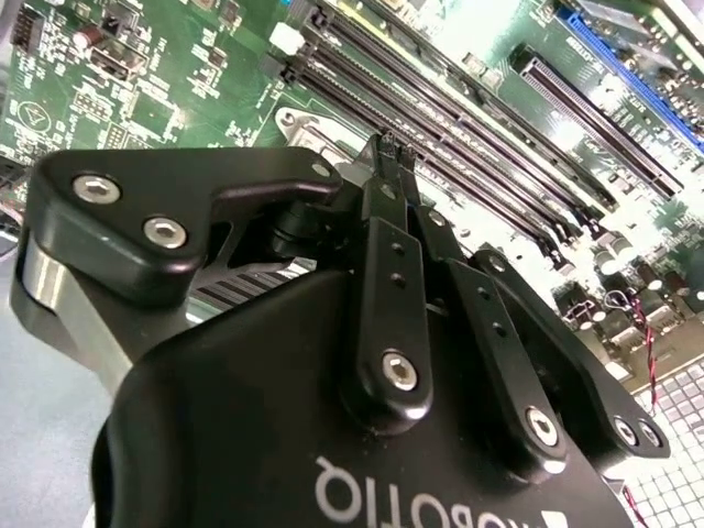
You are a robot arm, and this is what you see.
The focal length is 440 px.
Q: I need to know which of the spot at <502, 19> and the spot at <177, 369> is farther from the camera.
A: The spot at <502, 19>
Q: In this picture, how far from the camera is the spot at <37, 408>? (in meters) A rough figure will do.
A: ~0.31 m
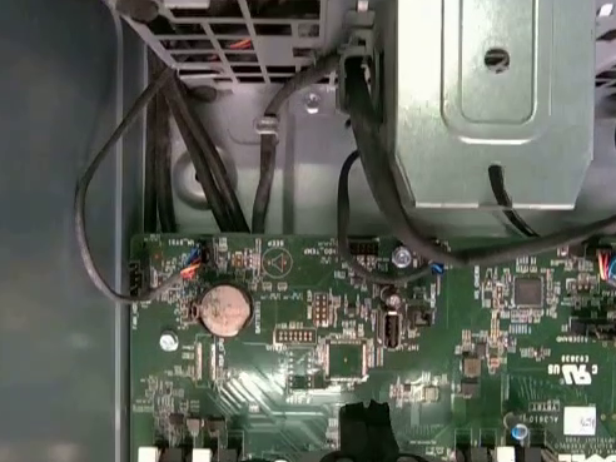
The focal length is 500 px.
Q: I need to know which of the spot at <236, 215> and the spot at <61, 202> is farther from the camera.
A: The spot at <236, 215>
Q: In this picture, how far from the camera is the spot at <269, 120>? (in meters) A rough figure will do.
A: ~0.21 m
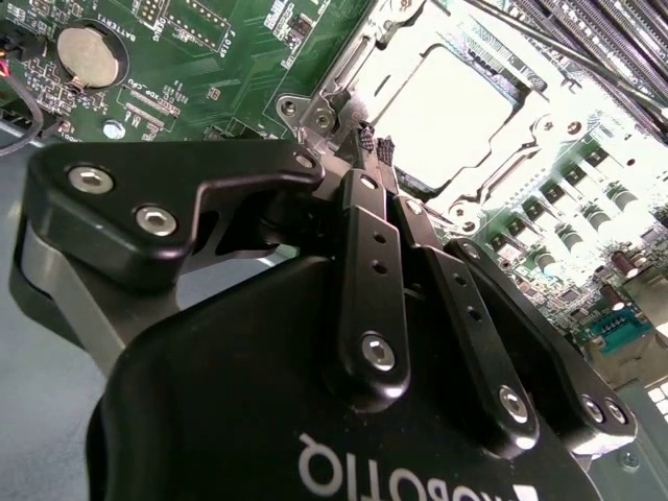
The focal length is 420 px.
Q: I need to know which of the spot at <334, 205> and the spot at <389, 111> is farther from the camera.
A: The spot at <389, 111>
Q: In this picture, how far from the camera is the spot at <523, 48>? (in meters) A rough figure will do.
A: ~0.14 m
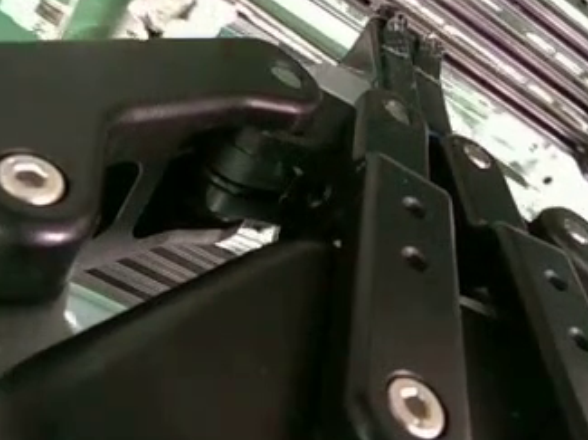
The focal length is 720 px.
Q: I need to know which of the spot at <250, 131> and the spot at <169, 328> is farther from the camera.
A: The spot at <250, 131>
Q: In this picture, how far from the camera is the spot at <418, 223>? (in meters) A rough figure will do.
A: ~0.10 m
